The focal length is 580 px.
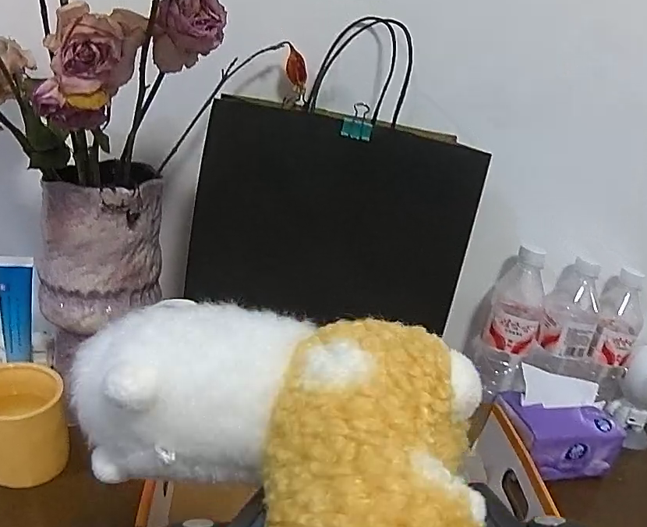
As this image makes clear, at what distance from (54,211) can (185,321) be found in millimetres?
411

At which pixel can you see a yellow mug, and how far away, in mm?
(15, 426), 416 mm

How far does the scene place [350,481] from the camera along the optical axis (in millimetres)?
113

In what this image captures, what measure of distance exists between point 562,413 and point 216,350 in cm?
54.3

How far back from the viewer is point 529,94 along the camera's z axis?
0.599 metres

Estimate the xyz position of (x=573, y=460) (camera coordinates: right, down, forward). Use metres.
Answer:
(0.271, 0.208, 0.565)

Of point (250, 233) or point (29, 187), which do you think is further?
point (29, 187)

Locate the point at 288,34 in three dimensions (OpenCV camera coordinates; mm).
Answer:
(-40, -237, 571)

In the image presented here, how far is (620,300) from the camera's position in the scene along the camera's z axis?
2.120 ft

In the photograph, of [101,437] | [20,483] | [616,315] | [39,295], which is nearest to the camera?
[101,437]

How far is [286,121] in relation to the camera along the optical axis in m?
0.493

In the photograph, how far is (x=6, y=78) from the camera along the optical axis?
43.5 cm

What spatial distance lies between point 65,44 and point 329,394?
1.163ft

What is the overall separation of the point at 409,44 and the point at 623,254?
367mm

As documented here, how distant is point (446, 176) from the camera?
50.6cm

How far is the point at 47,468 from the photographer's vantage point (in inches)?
17.69

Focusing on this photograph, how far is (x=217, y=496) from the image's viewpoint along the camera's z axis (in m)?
0.475

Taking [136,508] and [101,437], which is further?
[136,508]
